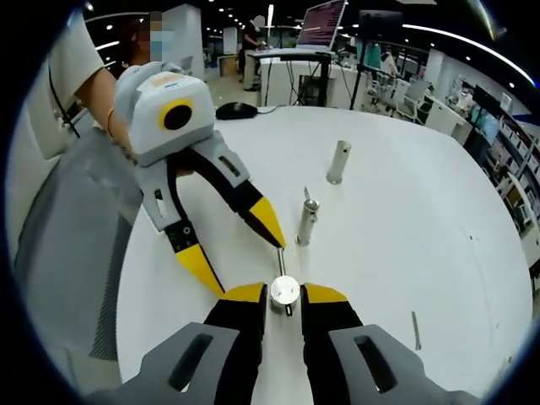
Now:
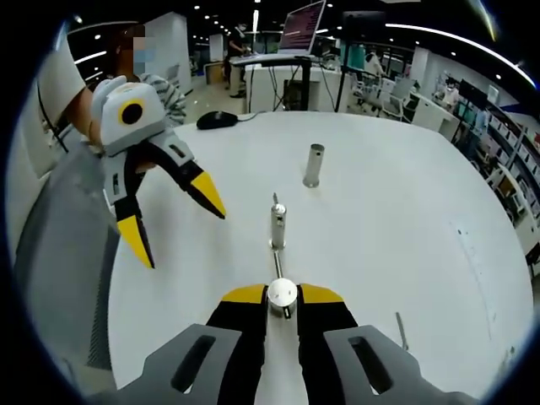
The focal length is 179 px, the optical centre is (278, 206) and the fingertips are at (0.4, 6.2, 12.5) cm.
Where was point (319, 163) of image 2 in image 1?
[345, 160]
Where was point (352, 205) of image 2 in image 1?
[374, 204]
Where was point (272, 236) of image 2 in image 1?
[299, 231]
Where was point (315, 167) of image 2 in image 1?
[340, 164]
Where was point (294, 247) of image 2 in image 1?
[317, 243]
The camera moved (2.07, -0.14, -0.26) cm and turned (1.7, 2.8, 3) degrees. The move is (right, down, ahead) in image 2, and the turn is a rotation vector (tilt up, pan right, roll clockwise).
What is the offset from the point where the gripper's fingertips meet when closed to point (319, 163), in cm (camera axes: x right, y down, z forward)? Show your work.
Same point in image 1: (345, 160)
Lens distortion: too large to triangulate
Estimated depth ≈ 23.5 cm
Right of the camera ≈ 5.6 cm
Down from the camera ≈ -5.9 cm
From the fingertips = (right, down, depth) - fingertips = (5.6, -5.9, 23.5) - (0.4, 6.2, 12.5) = (5.2, -12.1, 11.0) cm
Would the fingertips close on that exact spot? no
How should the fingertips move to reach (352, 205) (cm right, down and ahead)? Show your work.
Same point in image 1: (374, 204)
Lens distortion: too large to triangulate
Estimated depth ≈ 24.5 cm
Right of the camera ≈ 10.6 cm
Down from the camera ≈ -0.1 cm
From the fingertips = (right, down, depth) - fingertips = (10.6, -0.1, 24.5) - (0.4, 6.2, 12.5) = (10.2, -6.3, 12.0) cm
Would the fingertips close on that exact spot? no
